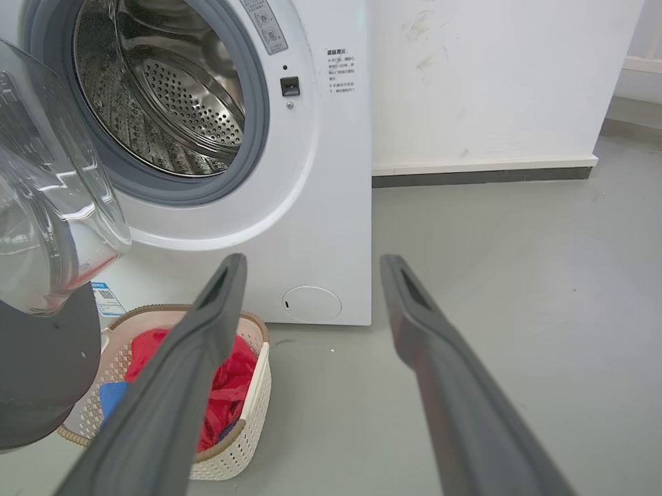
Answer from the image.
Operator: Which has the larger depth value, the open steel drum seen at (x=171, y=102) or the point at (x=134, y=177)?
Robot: The open steel drum seen at (x=171, y=102).
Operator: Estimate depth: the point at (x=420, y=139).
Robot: 102.6 cm.
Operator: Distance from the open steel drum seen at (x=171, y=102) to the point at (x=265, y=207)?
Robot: 49.3 cm.
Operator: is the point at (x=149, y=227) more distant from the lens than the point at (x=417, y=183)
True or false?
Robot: False.
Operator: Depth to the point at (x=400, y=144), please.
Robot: 103.7 cm.
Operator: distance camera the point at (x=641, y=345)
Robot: 63.6 cm.
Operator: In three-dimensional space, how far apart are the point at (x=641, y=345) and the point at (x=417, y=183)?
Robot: 68.3 cm.
